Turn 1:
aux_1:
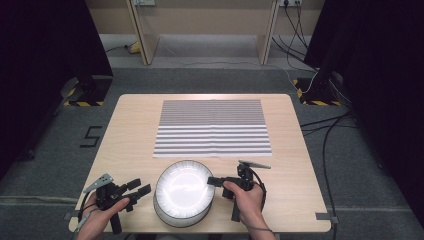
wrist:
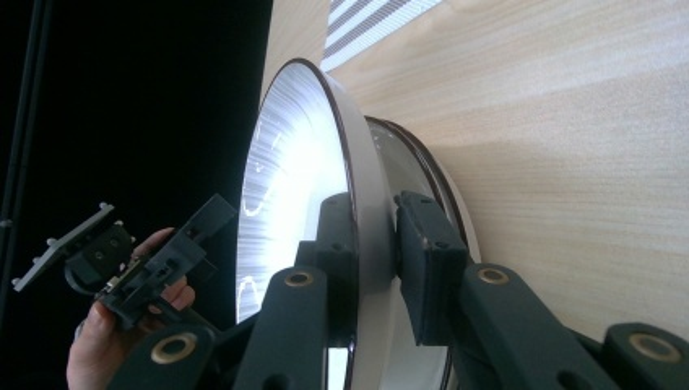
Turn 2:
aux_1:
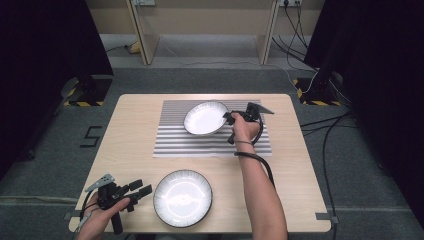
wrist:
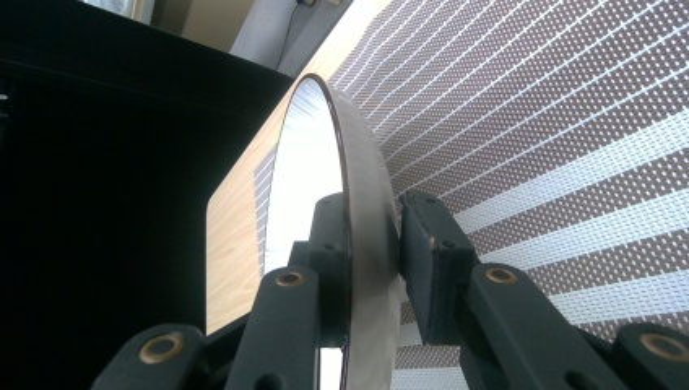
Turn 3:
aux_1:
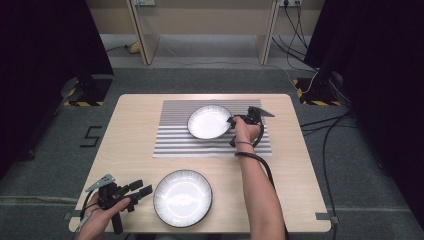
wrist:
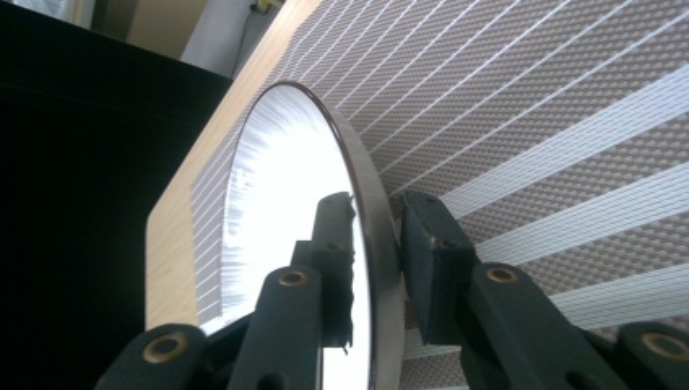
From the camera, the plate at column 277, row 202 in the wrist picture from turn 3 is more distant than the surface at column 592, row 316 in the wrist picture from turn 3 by 12.2 centimeters.
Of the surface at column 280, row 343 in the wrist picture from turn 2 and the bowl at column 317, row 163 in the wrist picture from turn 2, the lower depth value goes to the surface at column 280, row 343 in the wrist picture from turn 2.
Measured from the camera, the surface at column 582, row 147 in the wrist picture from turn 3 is 10.7 centimeters away.
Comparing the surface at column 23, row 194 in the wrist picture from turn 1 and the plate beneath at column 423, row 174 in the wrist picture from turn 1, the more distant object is the surface at column 23, row 194 in the wrist picture from turn 1.
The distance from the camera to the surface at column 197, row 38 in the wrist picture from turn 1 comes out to 110.3 centimeters.
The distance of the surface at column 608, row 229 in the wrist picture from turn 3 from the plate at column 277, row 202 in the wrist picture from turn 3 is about 17.0 centimeters.
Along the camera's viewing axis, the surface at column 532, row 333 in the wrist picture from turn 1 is 5.3 centimeters out.
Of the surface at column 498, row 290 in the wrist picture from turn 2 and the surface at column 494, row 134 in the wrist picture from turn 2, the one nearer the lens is the surface at column 498, row 290 in the wrist picture from turn 2.
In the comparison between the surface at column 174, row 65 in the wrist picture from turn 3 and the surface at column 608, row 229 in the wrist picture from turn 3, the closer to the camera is the surface at column 608, row 229 in the wrist picture from turn 3.
